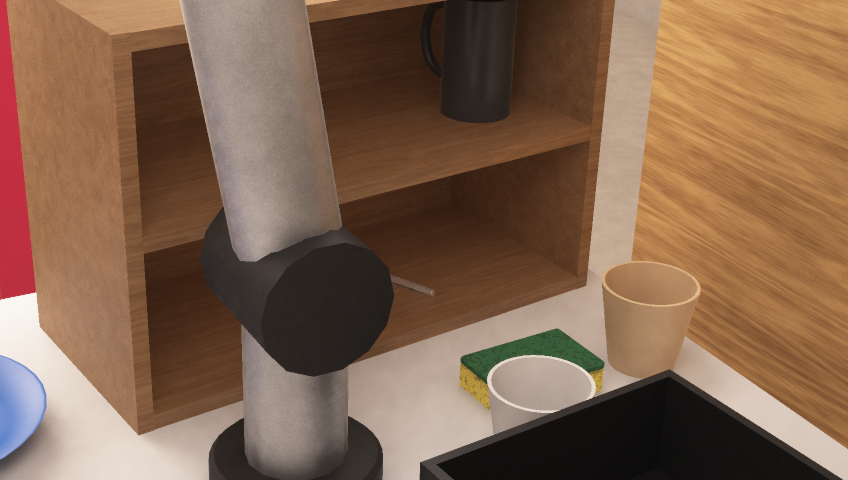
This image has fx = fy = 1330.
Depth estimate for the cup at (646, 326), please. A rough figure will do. The cup at (646, 326) sits about 1.11 meters away.
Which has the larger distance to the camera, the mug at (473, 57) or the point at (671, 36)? Looks like the point at (671, 36).
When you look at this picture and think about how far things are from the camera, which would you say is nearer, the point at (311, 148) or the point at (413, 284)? the point at (311, 148)
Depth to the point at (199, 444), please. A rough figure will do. It's about 1.03 meters away.
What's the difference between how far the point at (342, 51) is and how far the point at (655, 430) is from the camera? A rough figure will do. The point at (342, 51) is farther by 0.27 meters.
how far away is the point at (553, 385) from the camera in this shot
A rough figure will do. I'd say 1.02 meters.
